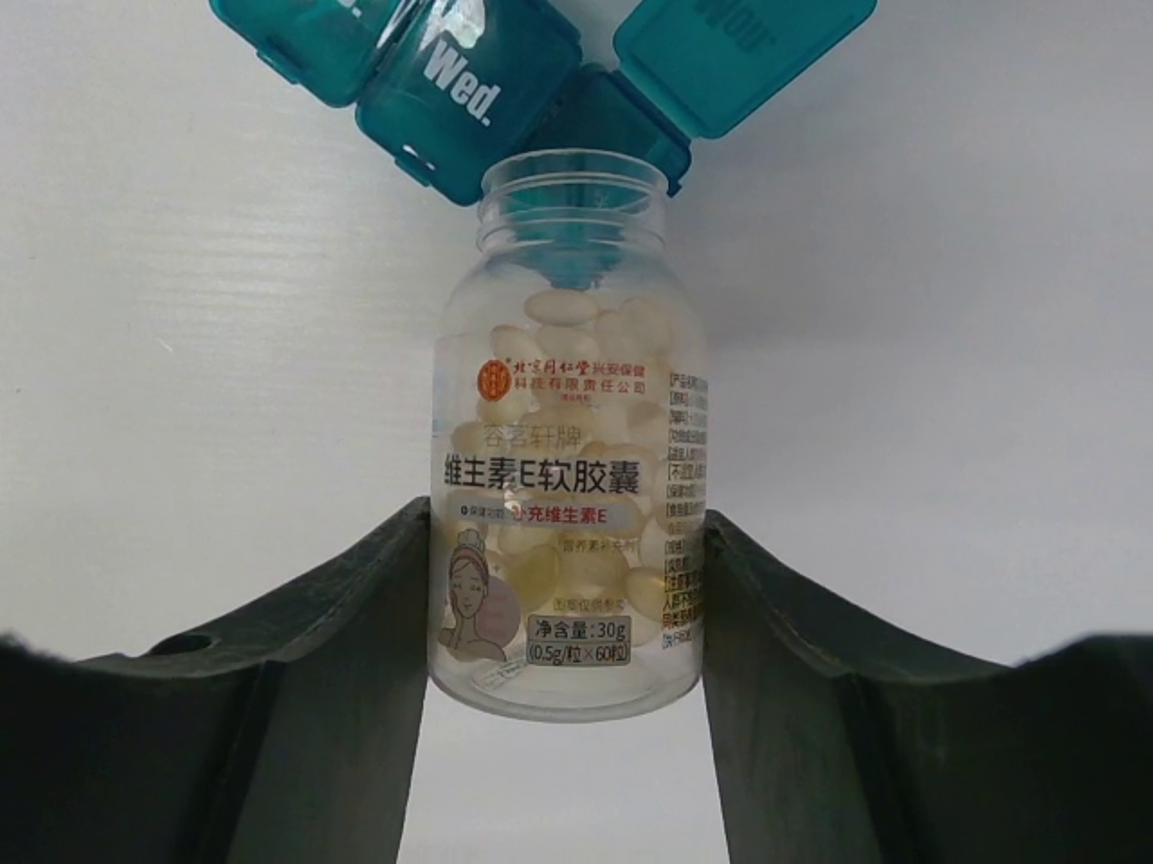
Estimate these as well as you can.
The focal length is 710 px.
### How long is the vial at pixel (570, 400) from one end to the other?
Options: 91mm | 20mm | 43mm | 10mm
91mm

